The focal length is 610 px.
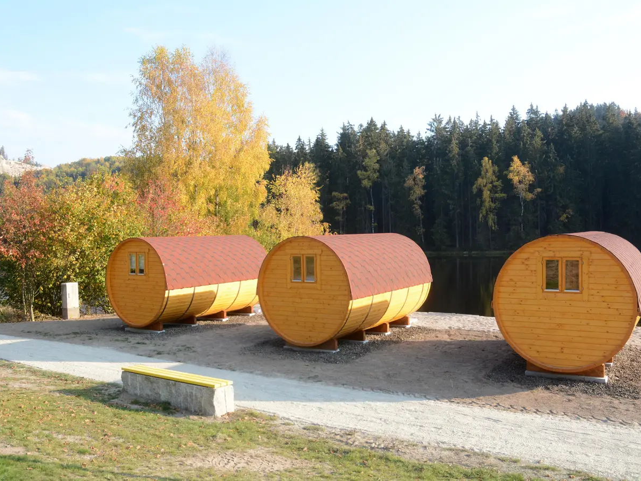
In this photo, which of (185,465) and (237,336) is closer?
(185,465)

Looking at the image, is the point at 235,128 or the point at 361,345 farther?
the point at 235,128

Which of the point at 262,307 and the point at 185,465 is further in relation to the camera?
the point at 262,307

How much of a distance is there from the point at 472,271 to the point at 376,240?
106 feet

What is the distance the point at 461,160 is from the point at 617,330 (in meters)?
57.9

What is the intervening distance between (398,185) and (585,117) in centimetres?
2065

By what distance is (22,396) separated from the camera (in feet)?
38.1

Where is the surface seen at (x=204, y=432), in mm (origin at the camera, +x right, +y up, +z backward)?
(-1881, -3122, -9845)

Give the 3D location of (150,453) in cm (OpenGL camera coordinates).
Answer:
(-244, -306, -867)

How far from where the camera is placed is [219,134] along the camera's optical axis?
3331cm

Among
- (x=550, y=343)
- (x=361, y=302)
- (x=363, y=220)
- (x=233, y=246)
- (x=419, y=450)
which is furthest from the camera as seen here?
(x=363, y=220)

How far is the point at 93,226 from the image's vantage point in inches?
951

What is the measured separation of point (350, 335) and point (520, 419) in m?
7.32

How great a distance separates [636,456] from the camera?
904 cm

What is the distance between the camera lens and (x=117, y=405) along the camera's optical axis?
1144cm

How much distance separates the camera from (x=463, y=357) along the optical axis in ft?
51.5

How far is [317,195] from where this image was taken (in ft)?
145

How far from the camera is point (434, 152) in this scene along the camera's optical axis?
7283cm

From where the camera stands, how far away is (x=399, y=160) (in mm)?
72763

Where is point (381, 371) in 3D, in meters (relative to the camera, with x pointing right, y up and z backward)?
(1.44, -3.10, -14.53)

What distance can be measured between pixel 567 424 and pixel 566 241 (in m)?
4.19

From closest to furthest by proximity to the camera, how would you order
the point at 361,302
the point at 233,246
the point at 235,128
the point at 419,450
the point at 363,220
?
the point at 419,450 < the point at 361,302 < the point at 233,246 < the point at 235,128 < the point at 363,220

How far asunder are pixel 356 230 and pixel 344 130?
13.8m
